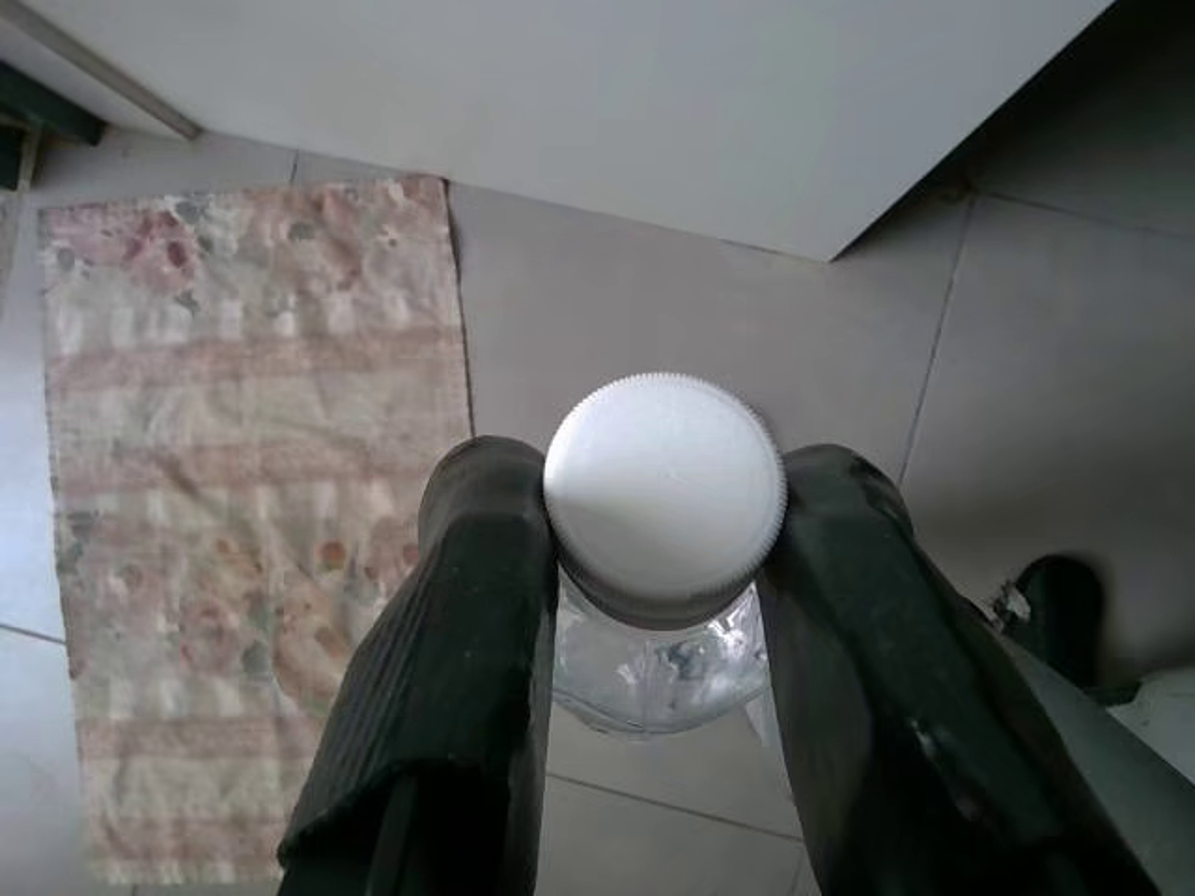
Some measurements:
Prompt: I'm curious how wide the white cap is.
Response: Something like 1.0 inches.

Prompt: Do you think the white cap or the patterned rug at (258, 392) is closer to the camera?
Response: The closer one is the white cap.

